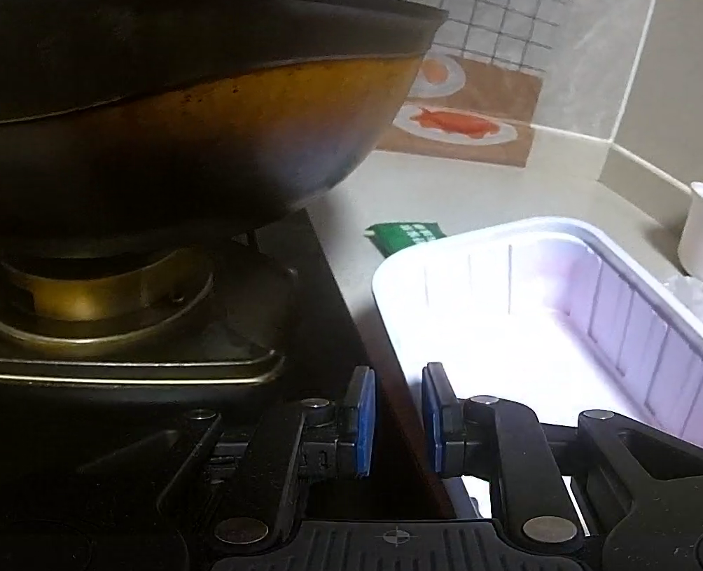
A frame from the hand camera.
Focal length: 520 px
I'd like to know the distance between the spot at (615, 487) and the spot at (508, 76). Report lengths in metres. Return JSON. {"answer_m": 0.589}
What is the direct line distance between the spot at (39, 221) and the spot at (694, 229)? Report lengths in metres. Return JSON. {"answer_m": 0.508}
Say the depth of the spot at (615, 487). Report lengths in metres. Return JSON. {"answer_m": 0.069}
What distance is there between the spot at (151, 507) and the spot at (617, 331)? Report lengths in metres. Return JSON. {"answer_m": 0.210}
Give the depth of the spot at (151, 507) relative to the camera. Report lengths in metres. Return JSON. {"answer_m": 0.066}
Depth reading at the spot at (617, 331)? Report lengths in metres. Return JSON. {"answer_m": 0.214}
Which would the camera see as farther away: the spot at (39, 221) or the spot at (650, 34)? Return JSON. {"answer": "spot at (650, 34)"}
